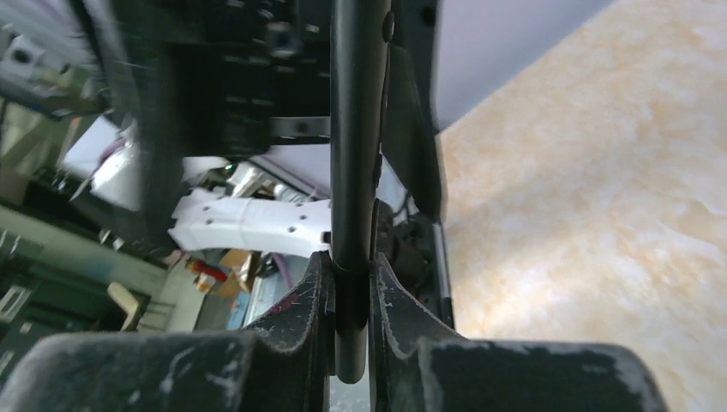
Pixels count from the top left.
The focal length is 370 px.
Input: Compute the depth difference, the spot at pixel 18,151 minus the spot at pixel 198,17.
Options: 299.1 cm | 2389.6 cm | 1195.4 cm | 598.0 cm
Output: 299.1 cm
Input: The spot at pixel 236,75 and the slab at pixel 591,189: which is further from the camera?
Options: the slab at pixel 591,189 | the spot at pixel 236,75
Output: the slab at pixel 591,189
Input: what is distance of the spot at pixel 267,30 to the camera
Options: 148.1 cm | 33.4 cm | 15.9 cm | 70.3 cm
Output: 15.9 cm
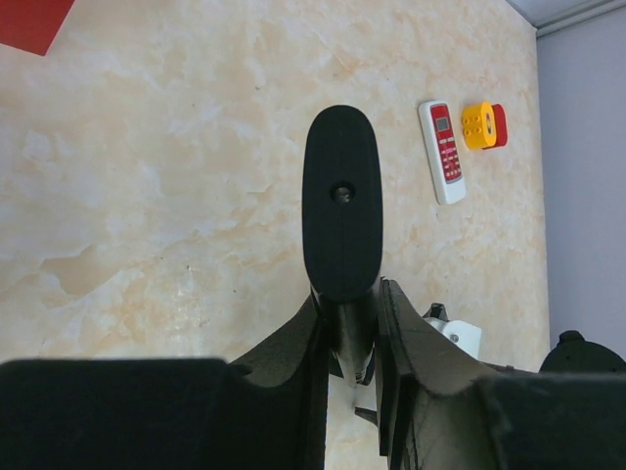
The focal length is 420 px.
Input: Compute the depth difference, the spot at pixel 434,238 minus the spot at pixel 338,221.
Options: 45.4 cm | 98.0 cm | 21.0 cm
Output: 45.4 cm
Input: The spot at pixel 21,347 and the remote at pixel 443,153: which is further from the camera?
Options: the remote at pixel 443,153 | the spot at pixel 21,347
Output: the remote at pixel 443,153
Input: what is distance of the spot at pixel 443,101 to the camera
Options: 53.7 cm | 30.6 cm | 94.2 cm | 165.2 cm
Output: 53.7 cm
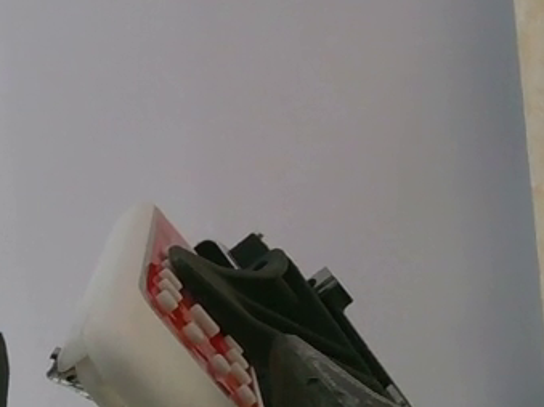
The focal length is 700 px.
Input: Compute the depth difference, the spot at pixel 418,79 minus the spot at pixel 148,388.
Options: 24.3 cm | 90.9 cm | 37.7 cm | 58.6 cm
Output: 58.6 cm
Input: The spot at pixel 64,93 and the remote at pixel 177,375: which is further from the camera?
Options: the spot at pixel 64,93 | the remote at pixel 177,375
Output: the spot at pixel 64,93
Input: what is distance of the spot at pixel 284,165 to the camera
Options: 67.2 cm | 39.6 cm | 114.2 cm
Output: 67.2 cm
